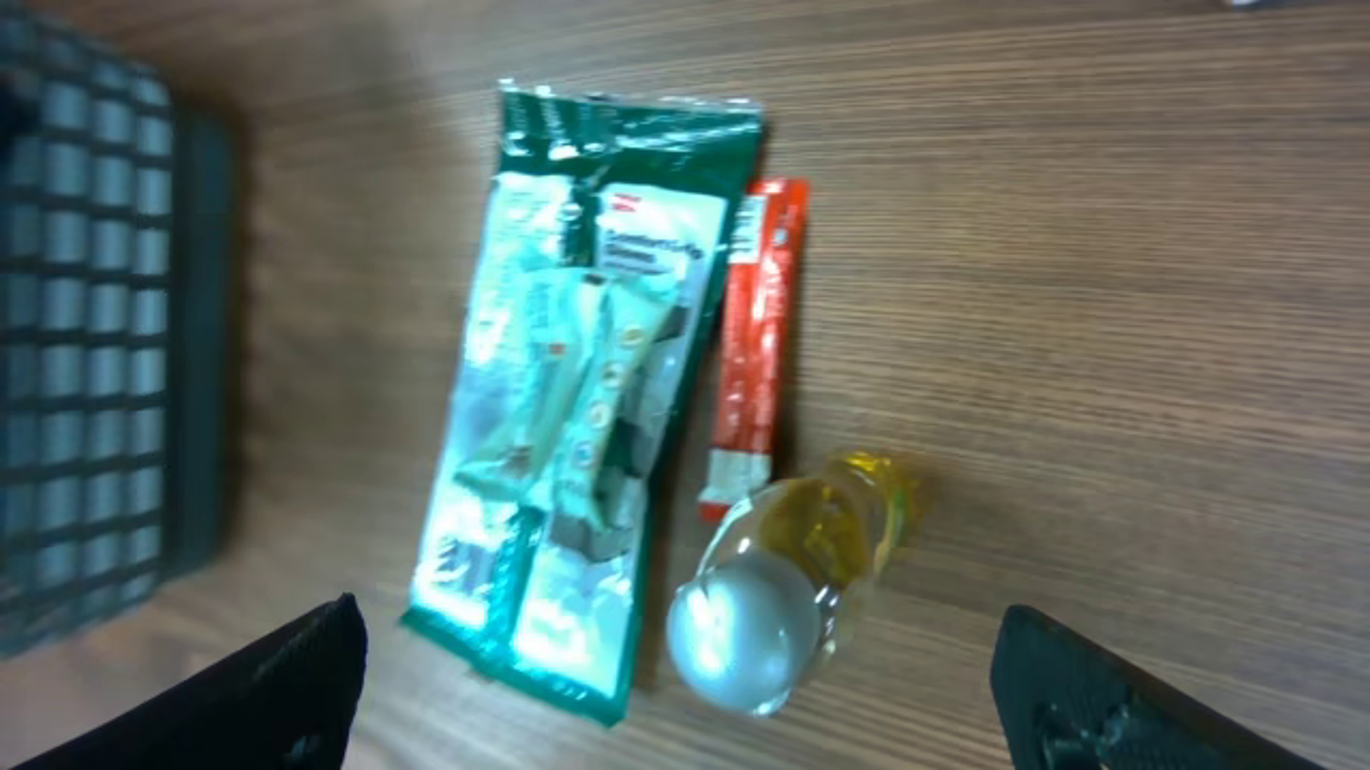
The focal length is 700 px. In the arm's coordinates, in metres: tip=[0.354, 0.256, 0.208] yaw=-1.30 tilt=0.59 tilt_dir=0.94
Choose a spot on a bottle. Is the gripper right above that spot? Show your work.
Bottle: at (767, 606)
Where the gripper would land: (816, 524)
Error right in the image ≈ -0.003 m
Error up in the image ≈ -0.013 m
Image right, in the arm's axes = (cos(yaw), sin(yaw)) = (cos(-1.30), sin(-1.30)) = (0.267, -0.964)
Image up, in the arm's axes = (-sin(yaw), cos(yaw)) = (0.964, 0.267)
Move = error right × image right + error up × image up = -0.003 × (0.267, -0.964) + (-0.013) × (0.964, 0.267) = (-0.013, -0.001) m
Target = tip + move = (0.354, 0.256) + (-0.013, -0.001) = (0.341, 0.255) m
Length of the move = √((-0.013)² + (-0.001)²) = 0.013 m
Lined up (within 0.02 m)? 0.013 < 0.02, so yes
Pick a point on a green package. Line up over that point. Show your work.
Green package: at (626, 172)
Where the gripper would land: (816, 524)
Error right in the image ≈ -0.113 m
Error up in the image ≈ 0.139 m
Image right, in the arm's axes = (cos(yaw), sin(yaw)) = (cos(-1.30), sin(-1.30)) = (0.267, -0.964)
Image up, in the arm's axes = (-sin(yaw), cos(yaw)) = (0.964, 0.267)
Move = error right × image right + error up × image up = -0.113 × (0.267, -0.964) + 0.139 × (0.964, 0.267) = (0.104, 0.146) m
Target = tip + move = (0.354, 0.256) + (0.104, 0.146) = (0.458, 0.402) m
Length of the move = √(0.104² + 0.146²) = 0.179 m
Lined up before moving (within 0.02 m)? 0.179 ≥ 0.02, so no
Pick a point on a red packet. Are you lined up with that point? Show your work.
Red packet: at (767, 234)
Where the gripper would land: (816, 524)
Error right in the image ≈ -0.045 m
Error up in the image ≈ 0.105 m
Image right, in the arm's axes = (cos(yaw), sin(yaw)) = (cos(-1.30), sin(-1.30)) = (0.267, -0.964)
Image up, in the arm's axes = (-sin(yaw), cos(yaw)) = (0.964, 0.267)
Move = error right × image right + error up × image up = -0.045 × (0.267, -0.964) + 0.105 × (0.964, 0.267) = (0.089, 0.071) m
Target = tip + move = (0.354, 0.256) + (0.089, 0.071) = (0.443, 0.327) m
Length of the move = √(0.089² + 0.071²) = 0.114 m
Lined up (within 0.02 m)? 0.114 ≥ 0.02, so no
